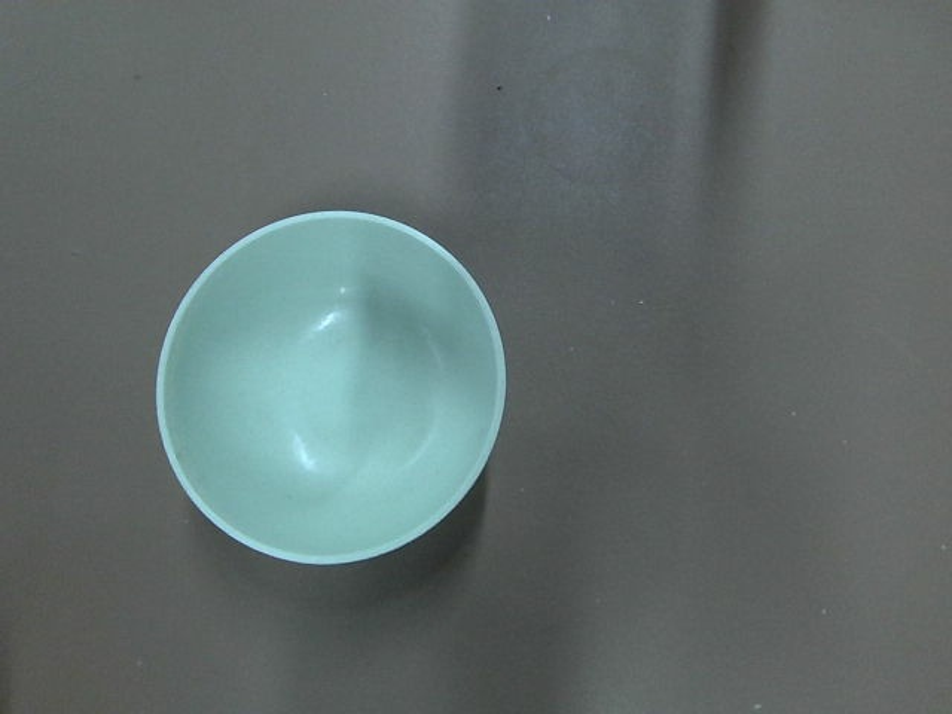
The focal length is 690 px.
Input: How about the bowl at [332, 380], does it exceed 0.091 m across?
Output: yes
